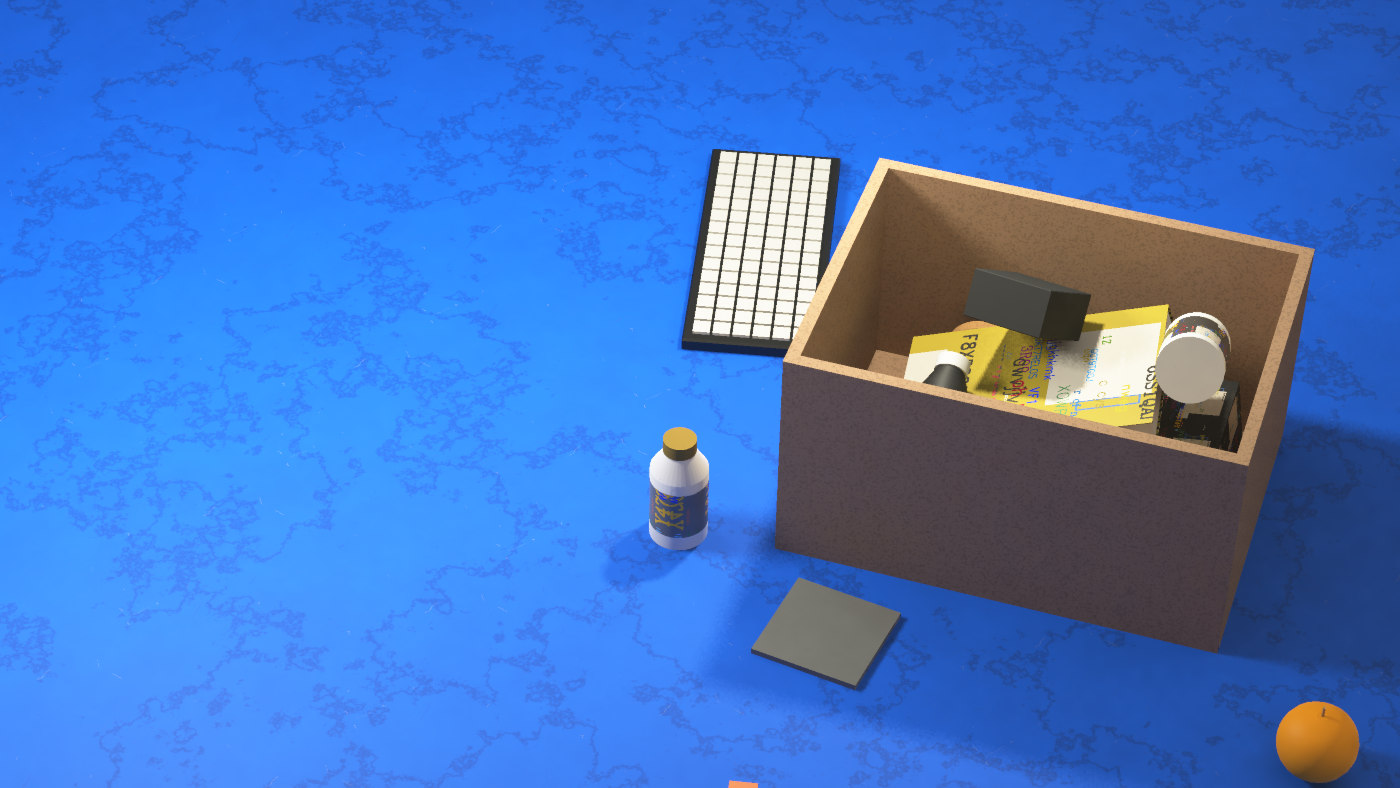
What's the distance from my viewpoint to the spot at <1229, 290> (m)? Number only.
3.08
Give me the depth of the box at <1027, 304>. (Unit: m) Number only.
2.98
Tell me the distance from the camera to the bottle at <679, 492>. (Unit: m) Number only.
3.00
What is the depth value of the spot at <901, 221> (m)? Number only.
3.15
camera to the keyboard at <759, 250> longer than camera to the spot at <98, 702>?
yes
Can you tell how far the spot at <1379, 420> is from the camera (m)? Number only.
3.20
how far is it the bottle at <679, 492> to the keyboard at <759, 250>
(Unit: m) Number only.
0.41
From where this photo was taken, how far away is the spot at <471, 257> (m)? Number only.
3.35
